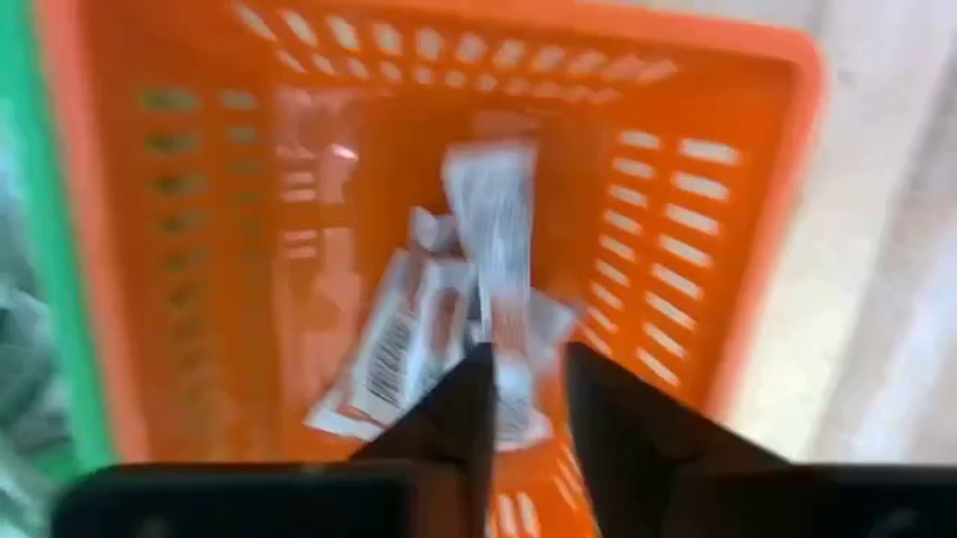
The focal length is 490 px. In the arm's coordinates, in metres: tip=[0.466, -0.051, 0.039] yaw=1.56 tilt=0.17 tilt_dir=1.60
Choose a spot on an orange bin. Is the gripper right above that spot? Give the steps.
Orange bin: pixel (234, 97)
Spot straight below the gripper: (510, 326)
Offset right in the image ~ -0.059 m
Offset up in the image ~ 0.056 m
Image right, in the arm's axes = (cos(yaw), sin(yaw)) = (cos(1.56), sin(1.56)) = (0.011, 1.000)
Image up, in the arm's axes = (-sin(yaw), cos(yaw)) = (-1.000, 0.011)
Move = offset right * image right + offset up * image up = -0.059 * (0.011, 1.000) + 0.056 * (-1.000, 0.011) = (-0.057, -0.058) m
Target = tip + move = (0.466, -0.051) + (-0.057, -0.058) = (0.409, -0.109) m
Distance to move = sqrt((-0.057)**2 + (-0.058)**2) = 0.081 m
Lined up (within 0.02 m)? 0.081 >= 0.02, so no
